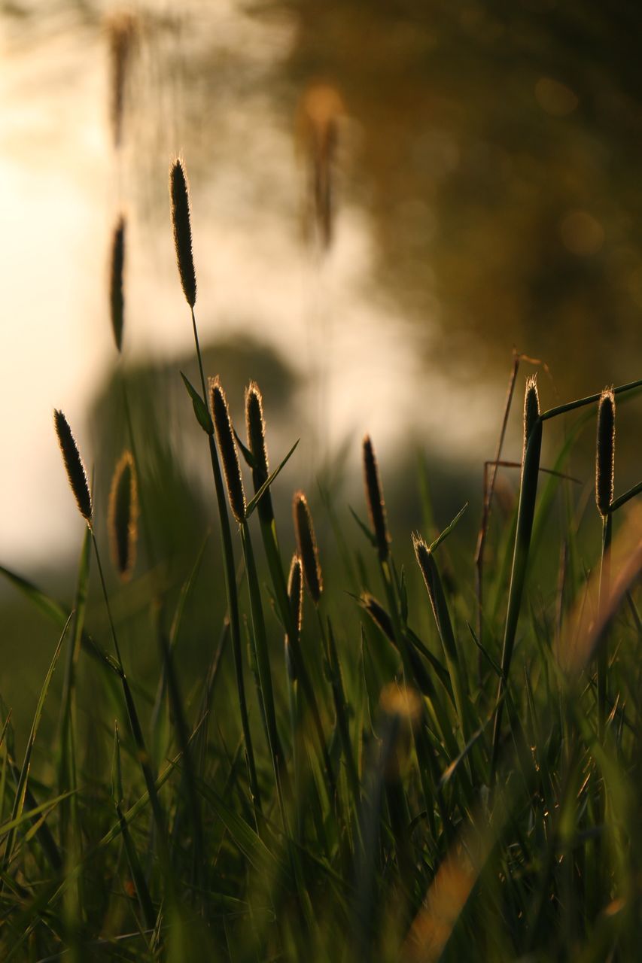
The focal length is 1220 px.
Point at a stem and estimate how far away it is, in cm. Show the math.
Pixel: (136, 723)
Endpoints: (89, 527), (168, 876)
Span in pixels = √((168 − 89)² + (876 − 527)²) = 358 px
True span ≈ 13.7 cm
Distance from the camera = focal length × true span ÷ span in pixels = 1220 × 13.7 ÷ 358 = 46.7 cm
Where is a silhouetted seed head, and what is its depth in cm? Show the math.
Pixel: (226, 449)
Endpoints: (215, 378), (240, 522)
Span in pixels = √((240 − 215)² + (522 − 378)²) = 146 px
True span ≈ 5.7 cm
Distance from the camera = focal length × true span ÷ span in pixels = 1220 × 5.7 ÷ 146 = 47.6 cm
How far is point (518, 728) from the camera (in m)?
0.55
